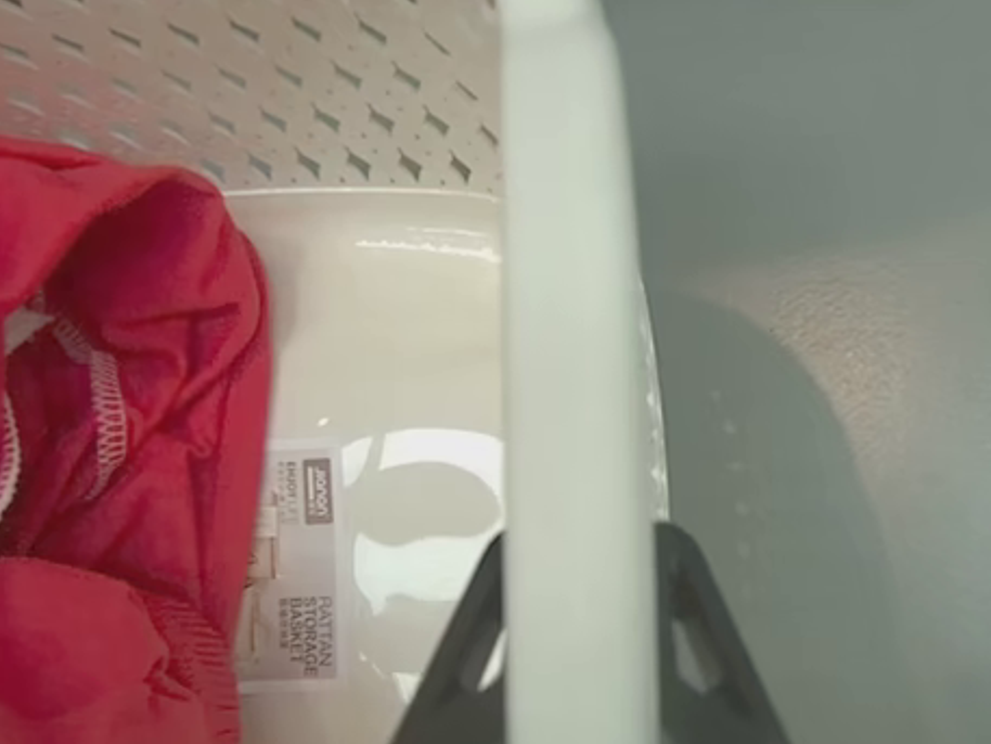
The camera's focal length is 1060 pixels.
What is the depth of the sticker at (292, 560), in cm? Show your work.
True size ≈ 5.8 cm
Opposite edges: (289, 685), (295, 442)
Size in pixels = √((295 - 289)² + (685 - 442)²) = 243 px
Depth = focal length × true size / size in pixels = 1060 × 5.8 / 243 = 25.3 cm
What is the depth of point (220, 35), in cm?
20.2
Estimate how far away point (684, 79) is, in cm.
24.2
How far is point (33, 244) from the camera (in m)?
0.215
